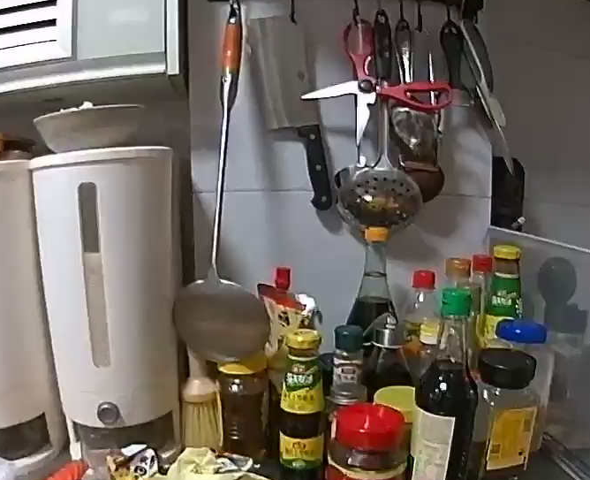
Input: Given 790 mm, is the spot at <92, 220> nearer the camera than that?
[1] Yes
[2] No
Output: 1
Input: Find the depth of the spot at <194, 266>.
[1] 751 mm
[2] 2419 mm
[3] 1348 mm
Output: 1
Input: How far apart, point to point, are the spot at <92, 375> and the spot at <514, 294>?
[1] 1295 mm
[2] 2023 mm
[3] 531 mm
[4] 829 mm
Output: 3
